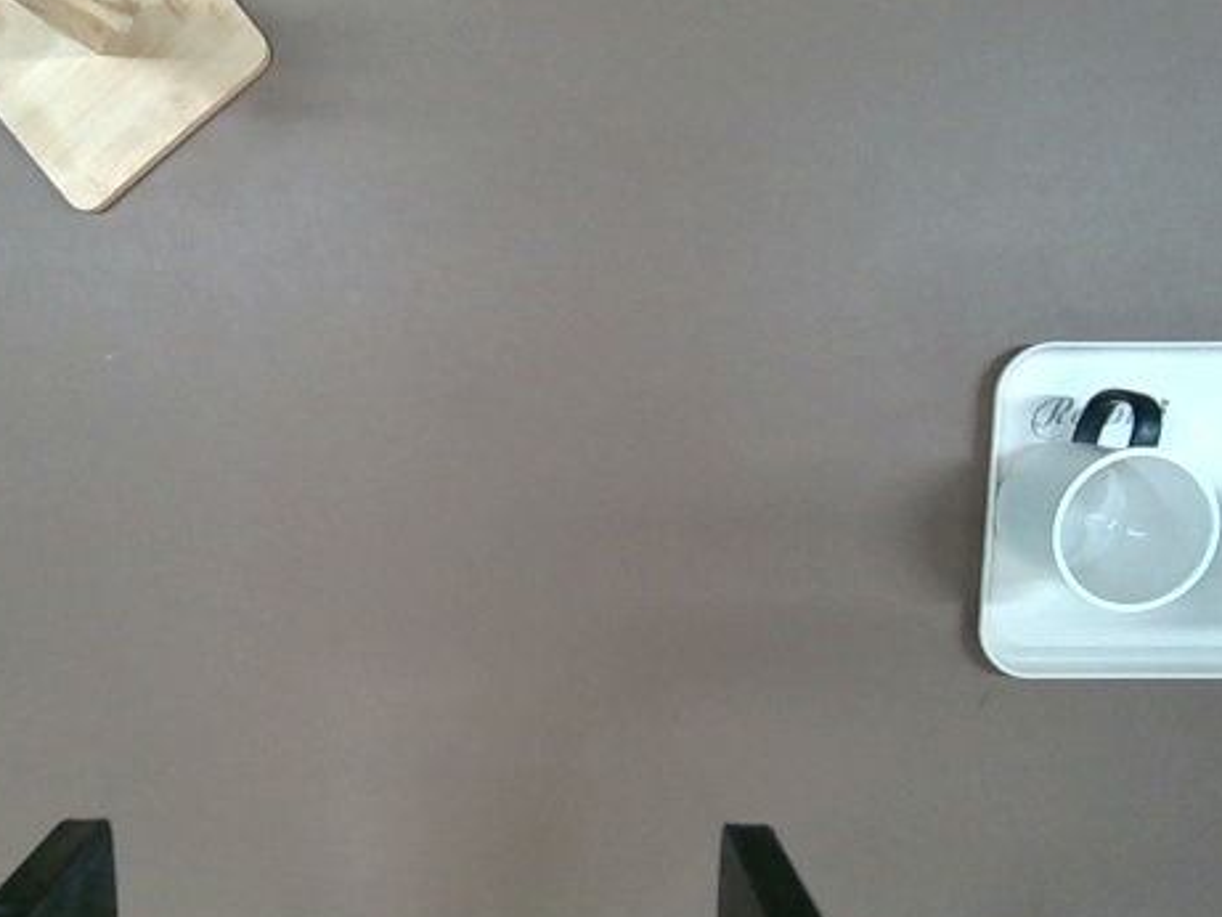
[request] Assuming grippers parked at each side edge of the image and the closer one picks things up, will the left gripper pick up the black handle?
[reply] no
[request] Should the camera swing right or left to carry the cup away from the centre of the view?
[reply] left
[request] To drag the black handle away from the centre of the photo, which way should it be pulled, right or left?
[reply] right
